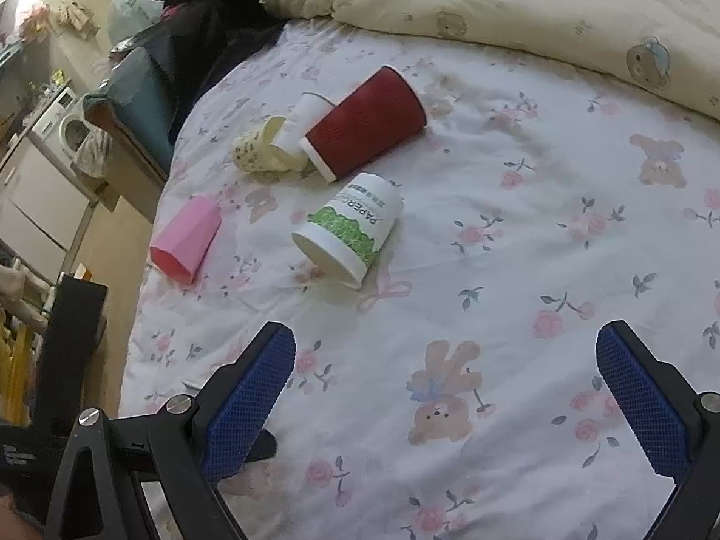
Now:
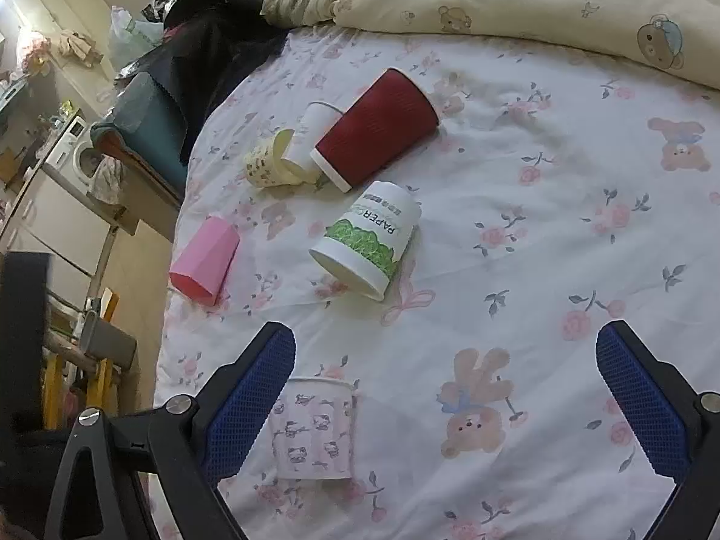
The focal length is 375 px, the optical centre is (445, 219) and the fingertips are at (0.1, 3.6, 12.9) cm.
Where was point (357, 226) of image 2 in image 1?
[341, 214]
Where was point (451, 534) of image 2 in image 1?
[415, 521]
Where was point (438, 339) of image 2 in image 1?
[412, 328]
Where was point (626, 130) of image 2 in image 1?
[607, 144]
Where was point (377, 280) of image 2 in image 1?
[356, 267]
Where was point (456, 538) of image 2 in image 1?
[419, 525]
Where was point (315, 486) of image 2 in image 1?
[281, 468]
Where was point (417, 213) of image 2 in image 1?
[400, 207]
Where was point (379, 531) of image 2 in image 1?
[342, 515]
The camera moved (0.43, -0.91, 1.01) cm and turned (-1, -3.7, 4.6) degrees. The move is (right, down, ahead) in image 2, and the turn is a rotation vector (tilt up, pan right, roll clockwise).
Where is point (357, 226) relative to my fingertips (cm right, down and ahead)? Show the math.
In image 1: (341, 214)
Lens distortion: too large to triangulate
Depth ≈ 28.0 cm
Right of the camera = (x − centre x) × depth ÷ focal length = (357 − 445) × 28.0 ÷ 375 = -6.6 cm
Down from the camera = (y − centre y) × depth ÷ focal length = (226 − 219) × 28.0 ÷ 375 = 0.5 cm
Offset = (right, down, depth) − fingertips = (-6.6, 0.5, 28.0) − (0.1, 3.6, 12.9) = (-6.7, -3.1, 15.1) cm
Between the fingers? no
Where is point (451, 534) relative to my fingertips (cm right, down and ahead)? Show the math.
In image 1: (415, 521)
Lens distortion: too large to triangulate
Depth ≈ 17.0 cm
Right of the camera ≈ 0.4 cm
Down from the camera ≈ 19.3 cm
Offset = (right, down, depth) − fingertips = (0.4, 19.3, 17.0) − (0.1, 3.6, 12.9) = (0.3, 15.7, 4.1) cm
Between the fingers? no
